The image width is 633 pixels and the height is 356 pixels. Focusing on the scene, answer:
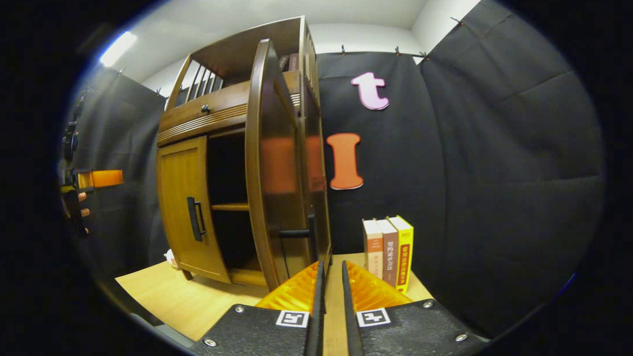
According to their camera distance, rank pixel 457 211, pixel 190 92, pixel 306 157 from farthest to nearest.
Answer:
pixel 457 211 > pixel 190 92 > pixel 306 157

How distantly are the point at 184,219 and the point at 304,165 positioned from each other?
1.459ft

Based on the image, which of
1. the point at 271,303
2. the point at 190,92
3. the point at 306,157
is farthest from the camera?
the point at 190,92

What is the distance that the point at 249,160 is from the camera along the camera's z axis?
0.128m

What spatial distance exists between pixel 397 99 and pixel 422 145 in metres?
0.335

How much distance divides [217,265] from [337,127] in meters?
0.877

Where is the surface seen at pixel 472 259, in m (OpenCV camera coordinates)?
(0.736, 0.453, 0.555)

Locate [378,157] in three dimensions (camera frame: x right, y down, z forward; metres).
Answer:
(0.315, -0.117, 0.895)

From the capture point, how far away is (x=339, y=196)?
919mm

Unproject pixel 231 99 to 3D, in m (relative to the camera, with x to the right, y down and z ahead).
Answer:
(-0.240, -0.242, 0.427)

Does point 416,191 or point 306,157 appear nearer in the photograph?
point 306,157

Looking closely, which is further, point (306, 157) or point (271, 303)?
point (306, 157)

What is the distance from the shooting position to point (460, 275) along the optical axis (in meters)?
0.603

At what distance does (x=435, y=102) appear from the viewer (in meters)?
0.861

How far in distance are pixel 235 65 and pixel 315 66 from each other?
0.457 metres

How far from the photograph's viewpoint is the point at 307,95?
0.486 metres

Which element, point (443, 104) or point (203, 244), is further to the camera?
point (443, 104)

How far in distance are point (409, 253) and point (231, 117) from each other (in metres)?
0.635

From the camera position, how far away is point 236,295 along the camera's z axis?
493 mm

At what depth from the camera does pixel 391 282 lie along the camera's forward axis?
0.426 metres

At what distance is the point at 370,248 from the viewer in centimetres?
44.5

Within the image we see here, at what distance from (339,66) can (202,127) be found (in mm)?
931

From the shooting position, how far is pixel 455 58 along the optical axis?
0.571m
